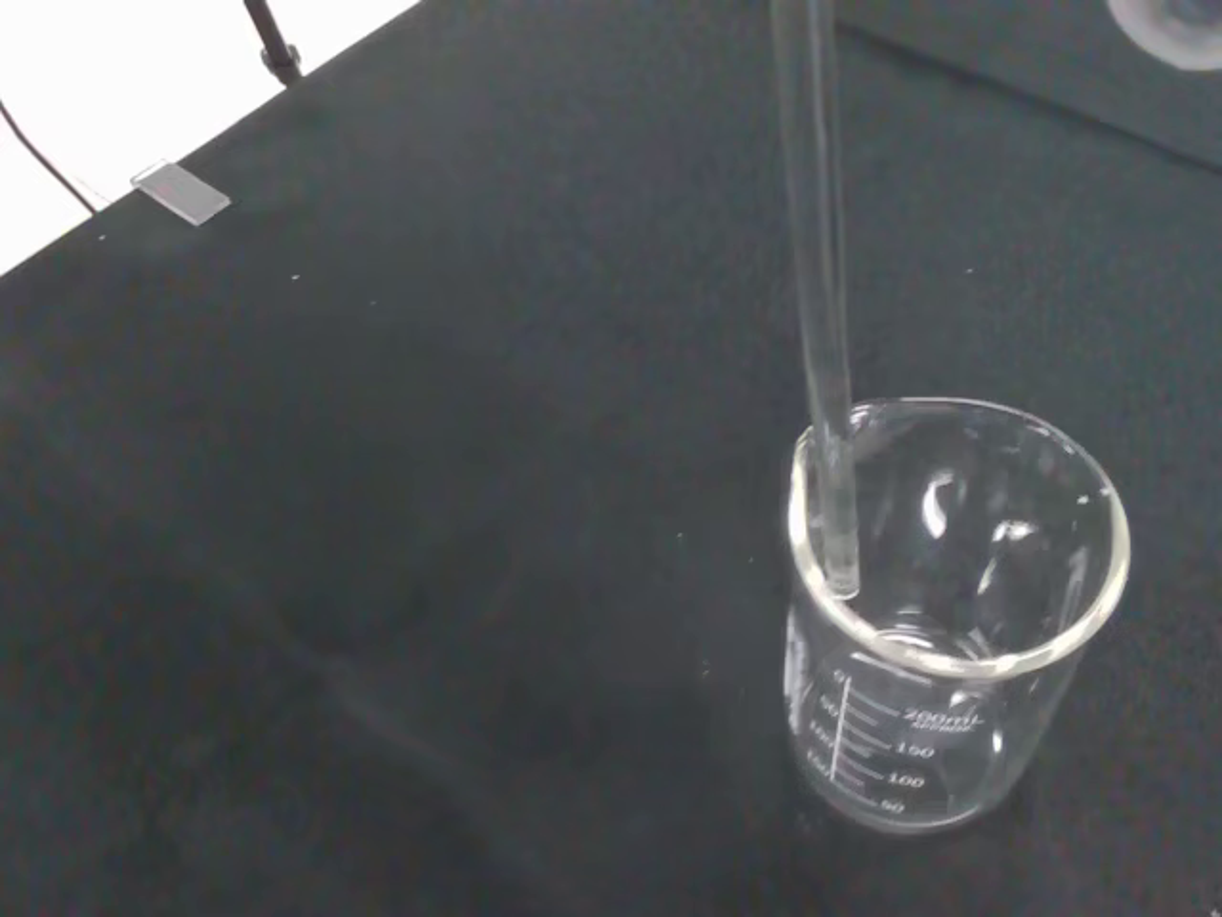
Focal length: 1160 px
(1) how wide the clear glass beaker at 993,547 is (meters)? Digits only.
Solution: 0.064
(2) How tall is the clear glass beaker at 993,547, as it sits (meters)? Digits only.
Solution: 0.098
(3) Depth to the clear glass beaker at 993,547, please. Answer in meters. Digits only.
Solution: 0.279
